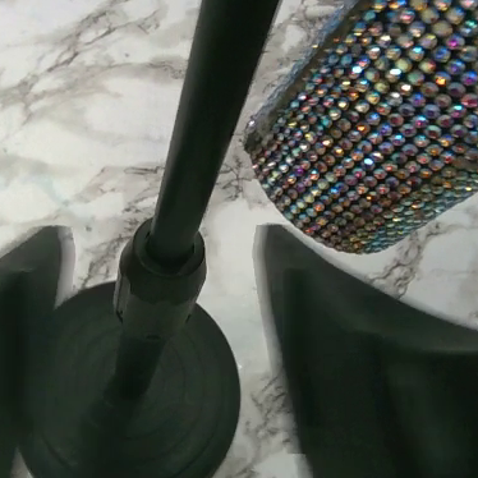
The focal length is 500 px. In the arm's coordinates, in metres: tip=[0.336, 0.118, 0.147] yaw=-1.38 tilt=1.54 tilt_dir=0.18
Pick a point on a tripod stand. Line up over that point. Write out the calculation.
Tripod stand: at (133, 391)
Where the gripper would land: (147, 366)
Offset right in the picture: about -0.006 m
Offset up in the picture: about -0.014 m
Picture right, in the arm's axes = (cos(yaw), sin(yaw)) = (cos(-1.38), sin(-1.38)) = (0.190, -0.982)
Picture up, in the arm's axes = (-sin(yaw), cos(yaw)) = (0.982, 0.190)
Move = offset right * picture right + offset up * picture up = -0.006 * (0.190, -0.982) + (-0.014) * (0.982, 0.190) = (-0.015, 0.003) m
Goal = tip + move = (0.336, 0.118) + (-0.015, 0.003) = (0.321, 0.121) m
Length of the move = sqrt((-0.015)^2 + 0.003^2) = 0.015 m
Lined up before moving (within 0.02 m)? 0.015 < 0.02, so yes
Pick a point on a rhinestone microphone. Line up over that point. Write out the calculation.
Rhinestone microphone: at (445, 74)
Where the gripper would land: (147, 366)
Offset right in the picture: about 0.030 m
Offset up in the picture: about -0.029 m, ignoring height (the point only appears above the landing spot because of the viewpoint)
Picture right, in the arm's axes = (cos(yaw), sin(yaw)) = (cos(-1.38), sin(-1.38)) = (0.190, -0.982)
Picture up, in the arm's axes = (-sin(yaw), cos(yaw)) = (0.982, 0.190)
Move = offset right * picture right + offset up * picture up = 0.030 * (0.190, -0.982) + (-0.029) * (0.982, 0.190) = (-0.023, -0.035) m
Goal = tip + move = (0.336, 0.118) + (-0.023, -0.035) = (0.313, 0.083) m
Length of the move = sqrt((-0.023)^2 + (-0.035)^2) = 0.042 m
Lined up before moving (within 0.02 m)? 0.042 >= 0.02, so no
